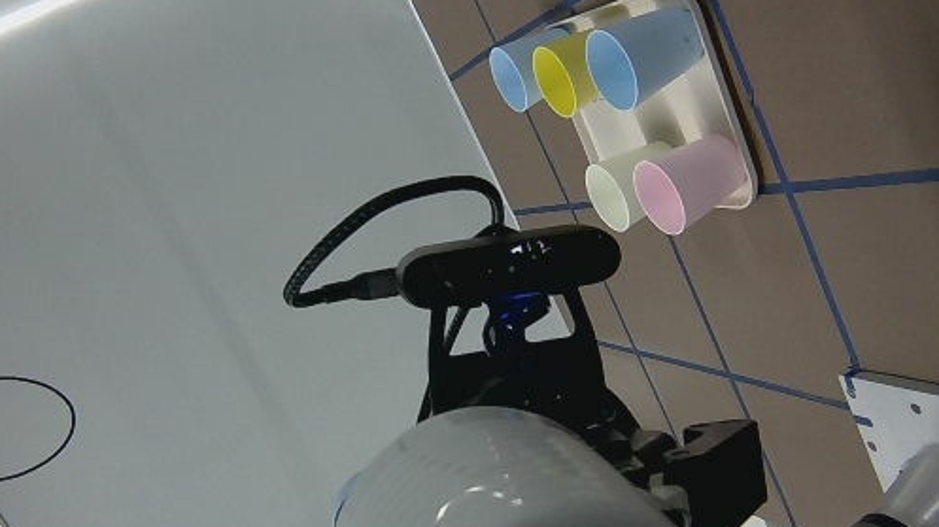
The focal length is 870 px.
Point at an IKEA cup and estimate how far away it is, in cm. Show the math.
Pixel: (690, 180)
Edge pixels: (642, 206), (742, 156)
Apparent span = √((742 − 642)² + (206 − 156)²) = 112 px
Physical span ≈ 10.1 cm
Distance = focal length × physical span / apparent span = 870 × 10.1 / 112 = 78.5 cm
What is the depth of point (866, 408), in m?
0.83
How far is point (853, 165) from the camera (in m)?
0.69
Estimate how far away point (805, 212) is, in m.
0.78
